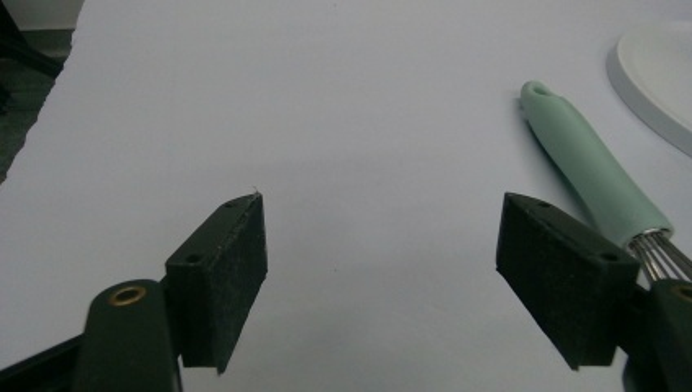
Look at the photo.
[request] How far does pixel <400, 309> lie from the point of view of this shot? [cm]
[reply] It's about 14 centimetres away.
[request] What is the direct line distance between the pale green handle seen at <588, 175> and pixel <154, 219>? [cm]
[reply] roughly 20 centimetres
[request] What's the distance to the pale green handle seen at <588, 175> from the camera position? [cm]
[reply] About 17 centimetres from the camera.
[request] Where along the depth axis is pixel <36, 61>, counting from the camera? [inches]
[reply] Estimated at 46 inches.
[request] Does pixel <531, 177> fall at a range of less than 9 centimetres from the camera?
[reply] no
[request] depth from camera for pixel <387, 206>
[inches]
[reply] I'd say 7 inches.
